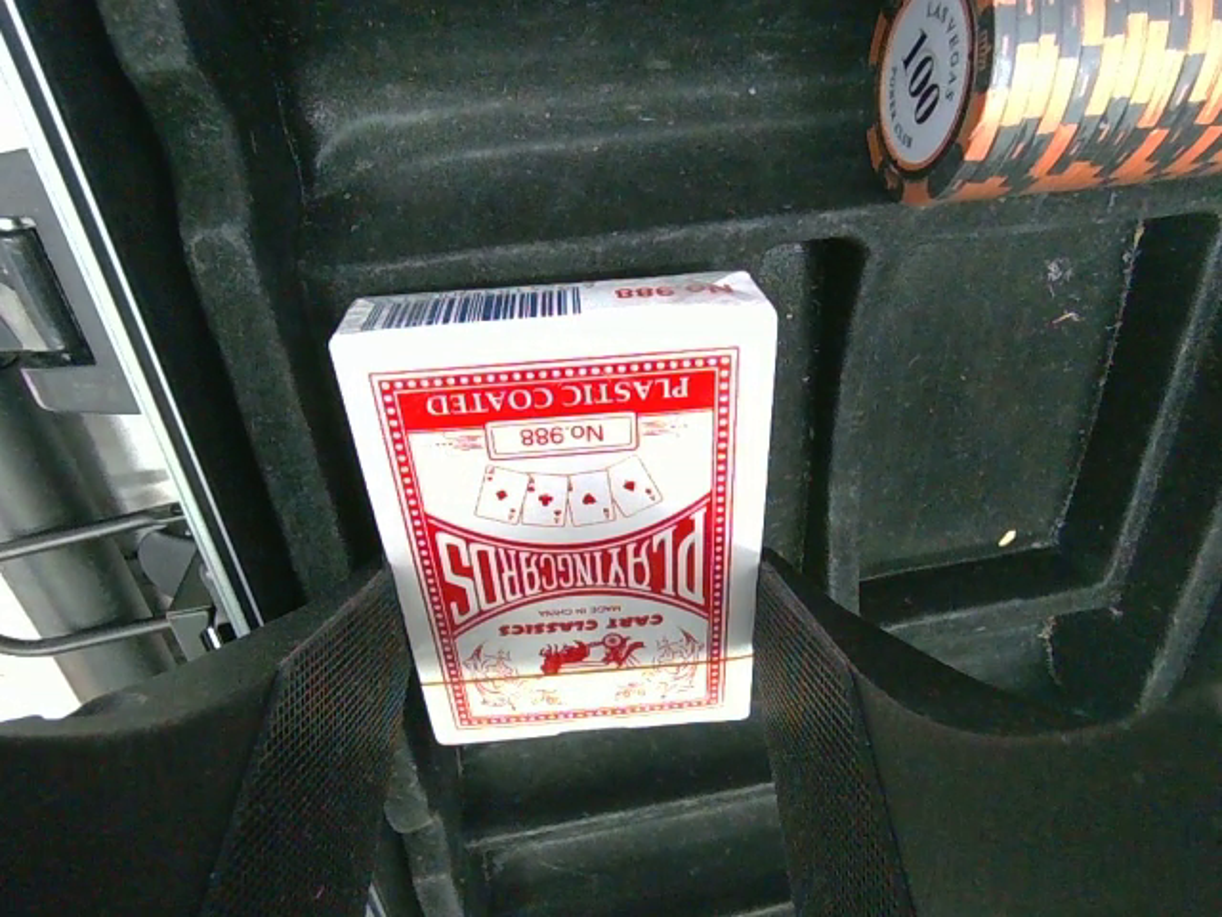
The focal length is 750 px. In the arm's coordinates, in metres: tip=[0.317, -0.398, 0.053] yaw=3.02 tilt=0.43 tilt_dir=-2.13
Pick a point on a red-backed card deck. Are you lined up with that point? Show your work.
Red-backed card deck: pixel (562, 440)
Going straight down, the gripper lands at: (583, 562)
Offset right in the image ≈ -0.004 m
Offset up in the image ≈ 0.036 m
Image right, in the arm's axes = (cos(yaw), sin(yaw)) = (cos(3.02), sin(3.02)) = (-0.993, 0.121)
Image up, in the arm's axes = (-sin(yaw), cos(yaw)) = (-0.121, -0.993)
Move = offset right × image right + offset up × image up = -0.004 × (-0.993, 0.121) + 0.036 × (-0.121, -0.993) = (0.000, -0.036) m
New position = tip + move = (0.317, -0.398) + (0.000, -0.036) = (0.317, -0.434) m
Length of the move = √(0.000² + (-0.036)²) = 0.036 m
Lined up (within 0.02 m)? 0.036 ≥ 0.02, so no
